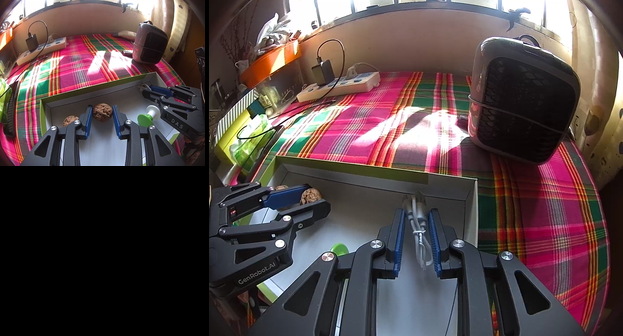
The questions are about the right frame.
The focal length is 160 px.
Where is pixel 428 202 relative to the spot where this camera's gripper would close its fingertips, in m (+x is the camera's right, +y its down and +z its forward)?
(0.011, -0.011, 0.012)

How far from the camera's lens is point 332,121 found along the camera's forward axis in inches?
9.49

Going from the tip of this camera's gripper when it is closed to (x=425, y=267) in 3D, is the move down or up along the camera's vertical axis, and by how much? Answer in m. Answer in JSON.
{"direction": "down", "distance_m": 0.035}

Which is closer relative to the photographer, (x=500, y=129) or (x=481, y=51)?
(x=481, y=51)

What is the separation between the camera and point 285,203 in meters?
0.120

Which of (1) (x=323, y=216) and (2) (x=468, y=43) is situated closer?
(1) (x=323, y=216)

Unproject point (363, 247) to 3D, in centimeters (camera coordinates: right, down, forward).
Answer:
(-2.7, 3.9, 7.6)

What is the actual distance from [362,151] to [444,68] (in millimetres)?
352

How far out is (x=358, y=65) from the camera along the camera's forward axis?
0.328 m

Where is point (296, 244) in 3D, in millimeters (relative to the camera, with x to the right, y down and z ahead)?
(-122, 73, 119)

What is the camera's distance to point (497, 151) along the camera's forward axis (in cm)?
16.3

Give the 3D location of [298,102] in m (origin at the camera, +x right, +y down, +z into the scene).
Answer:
(-0.350, -0.211, 0.350)

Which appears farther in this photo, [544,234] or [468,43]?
[468,43]

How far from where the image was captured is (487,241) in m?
0.118

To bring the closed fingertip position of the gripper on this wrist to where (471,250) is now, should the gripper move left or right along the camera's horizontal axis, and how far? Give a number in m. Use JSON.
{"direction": "right", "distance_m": 0.029}

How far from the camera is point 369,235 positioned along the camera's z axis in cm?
12.7

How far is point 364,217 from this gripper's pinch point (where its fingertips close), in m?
0.048

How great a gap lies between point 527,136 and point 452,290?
6.17 inches

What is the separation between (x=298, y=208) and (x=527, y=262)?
0.666 ft

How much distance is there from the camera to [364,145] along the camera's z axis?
19.8 centimetres

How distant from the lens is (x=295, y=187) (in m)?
0.130

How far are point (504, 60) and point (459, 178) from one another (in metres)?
0.109

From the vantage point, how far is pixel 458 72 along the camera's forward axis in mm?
366

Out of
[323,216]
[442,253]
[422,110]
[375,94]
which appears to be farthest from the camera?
[375,94]

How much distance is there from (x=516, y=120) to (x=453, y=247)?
12.9 cm

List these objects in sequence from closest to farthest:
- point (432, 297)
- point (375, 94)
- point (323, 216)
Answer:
point (432, 297)
point (323, 216)
point (375, 94)

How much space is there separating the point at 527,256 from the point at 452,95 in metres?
0.285
